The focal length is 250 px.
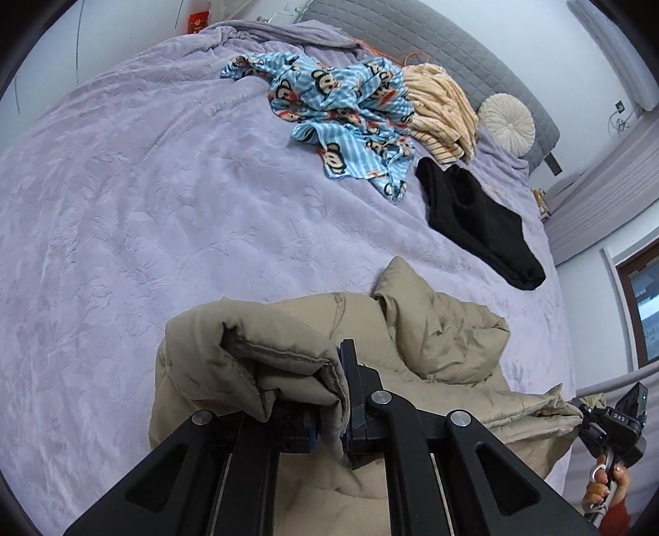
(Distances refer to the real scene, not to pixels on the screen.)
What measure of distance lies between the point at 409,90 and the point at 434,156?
0.26 m

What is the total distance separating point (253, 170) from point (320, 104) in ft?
0.70

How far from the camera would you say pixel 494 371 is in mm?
336

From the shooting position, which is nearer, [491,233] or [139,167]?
[139,167]

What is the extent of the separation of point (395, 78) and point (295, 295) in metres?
0.54

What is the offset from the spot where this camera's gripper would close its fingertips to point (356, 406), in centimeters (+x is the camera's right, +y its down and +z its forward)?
(0.9, 0.6, -5.4)

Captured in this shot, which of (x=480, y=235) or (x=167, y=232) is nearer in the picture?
(x=167, y=232)

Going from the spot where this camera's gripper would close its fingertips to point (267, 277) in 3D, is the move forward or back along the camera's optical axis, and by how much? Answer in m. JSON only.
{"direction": "forward", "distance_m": 0.148}

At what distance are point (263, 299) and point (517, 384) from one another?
1.747 feet

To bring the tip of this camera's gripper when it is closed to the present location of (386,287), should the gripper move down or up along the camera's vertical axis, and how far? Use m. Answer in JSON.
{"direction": "up", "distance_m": 0.028}

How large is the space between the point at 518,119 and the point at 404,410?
1.53 m

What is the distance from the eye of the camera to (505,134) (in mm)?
913

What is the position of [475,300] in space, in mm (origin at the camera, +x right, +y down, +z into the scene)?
(278, 35, 435)

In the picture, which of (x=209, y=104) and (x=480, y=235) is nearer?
(x=209, y=104)

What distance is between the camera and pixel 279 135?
375 millimetres

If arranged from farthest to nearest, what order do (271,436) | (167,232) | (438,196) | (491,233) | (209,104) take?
1. (491,233)
2. (438,196)
3. (209,104)
4. (167,232)
5. (271,436)

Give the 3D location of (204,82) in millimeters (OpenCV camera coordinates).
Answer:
(-274, -430, 370)

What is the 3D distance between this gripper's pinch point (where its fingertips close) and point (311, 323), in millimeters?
119

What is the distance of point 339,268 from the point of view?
0.32 metres

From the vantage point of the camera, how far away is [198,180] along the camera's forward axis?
0.949 ft

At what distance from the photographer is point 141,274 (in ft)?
0.70

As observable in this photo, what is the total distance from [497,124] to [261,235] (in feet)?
4.36

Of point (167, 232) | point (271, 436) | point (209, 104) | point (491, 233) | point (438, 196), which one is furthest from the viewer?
point (491, 233)

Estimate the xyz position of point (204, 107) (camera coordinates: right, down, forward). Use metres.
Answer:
(-0.226, -0.310, 0.331)

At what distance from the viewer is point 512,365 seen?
0.42 m

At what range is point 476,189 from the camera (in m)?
0.46

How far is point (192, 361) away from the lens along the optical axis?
0.207ft
